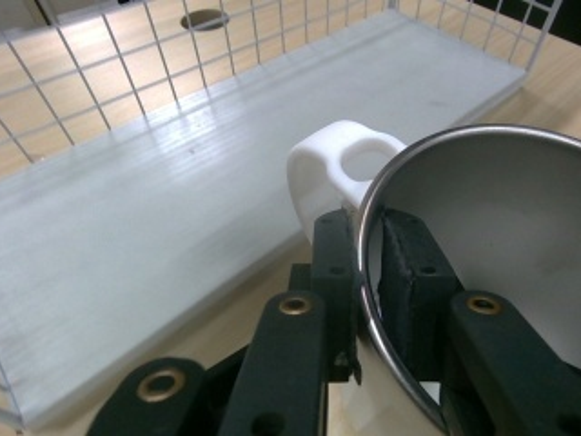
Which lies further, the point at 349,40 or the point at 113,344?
the point at 349,40

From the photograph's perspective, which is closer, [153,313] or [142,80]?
[153,313]

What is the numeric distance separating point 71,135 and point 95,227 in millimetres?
111

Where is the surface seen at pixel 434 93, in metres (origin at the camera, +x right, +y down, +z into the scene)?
(0.112, -0.096, 0.295)

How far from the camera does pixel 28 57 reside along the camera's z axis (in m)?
0.375

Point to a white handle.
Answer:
(333,162)

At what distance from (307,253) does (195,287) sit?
0.064 m

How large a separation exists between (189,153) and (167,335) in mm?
121

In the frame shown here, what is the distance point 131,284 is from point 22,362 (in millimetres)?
53

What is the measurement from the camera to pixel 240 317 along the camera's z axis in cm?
20.5

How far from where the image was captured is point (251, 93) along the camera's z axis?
0.997ft

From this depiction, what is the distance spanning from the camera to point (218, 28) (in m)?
0.399

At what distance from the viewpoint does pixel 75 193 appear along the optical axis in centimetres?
24.6

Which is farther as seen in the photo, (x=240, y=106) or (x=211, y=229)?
(x=240, y=106)

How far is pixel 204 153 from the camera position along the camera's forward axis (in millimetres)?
264

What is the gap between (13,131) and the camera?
0.309 meters

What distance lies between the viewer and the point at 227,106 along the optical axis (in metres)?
0.295

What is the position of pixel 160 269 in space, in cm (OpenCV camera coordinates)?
(-6.6, 2.7, 20.9)
